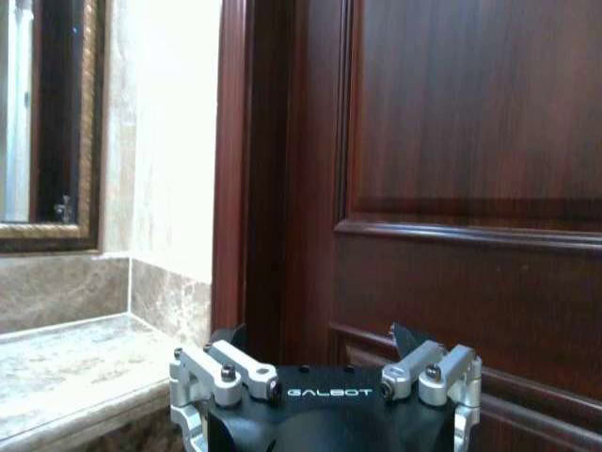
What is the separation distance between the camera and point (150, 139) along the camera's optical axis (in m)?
0.797

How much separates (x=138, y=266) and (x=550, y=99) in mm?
850

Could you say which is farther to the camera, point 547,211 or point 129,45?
point 129,45

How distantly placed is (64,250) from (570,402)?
3.044ft

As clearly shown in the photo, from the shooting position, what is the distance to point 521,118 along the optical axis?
381 mm

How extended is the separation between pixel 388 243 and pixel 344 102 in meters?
0.201

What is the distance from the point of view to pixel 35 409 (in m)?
0.426

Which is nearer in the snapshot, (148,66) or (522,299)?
(522,299)

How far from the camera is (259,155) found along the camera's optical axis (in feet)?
1.855

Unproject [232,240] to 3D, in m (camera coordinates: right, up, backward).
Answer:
(-0.130, -0.014, -0.548)

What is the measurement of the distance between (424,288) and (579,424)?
19.6 centimetres

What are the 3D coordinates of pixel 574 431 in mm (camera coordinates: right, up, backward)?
(303, -171, -347)

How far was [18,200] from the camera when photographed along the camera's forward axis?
1628 millimetres

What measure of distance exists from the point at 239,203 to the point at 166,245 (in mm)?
284

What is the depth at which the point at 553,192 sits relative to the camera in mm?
360

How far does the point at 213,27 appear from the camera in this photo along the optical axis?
647 millimetres

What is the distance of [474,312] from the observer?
0.410 meters

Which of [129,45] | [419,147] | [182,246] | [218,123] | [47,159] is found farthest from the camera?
[47,159]

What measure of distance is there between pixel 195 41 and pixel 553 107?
0.664 metres

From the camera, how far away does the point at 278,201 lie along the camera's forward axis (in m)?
0.605

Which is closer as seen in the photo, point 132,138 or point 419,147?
point 419,147

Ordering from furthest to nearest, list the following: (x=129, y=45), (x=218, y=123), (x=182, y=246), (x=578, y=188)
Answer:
(x=129, y=45)
(x=182, y=246)
(x=218, y=123)
(x=578, y=188)

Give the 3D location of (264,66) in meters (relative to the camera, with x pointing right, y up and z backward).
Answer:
(-0.076, 0.226, -0.565)
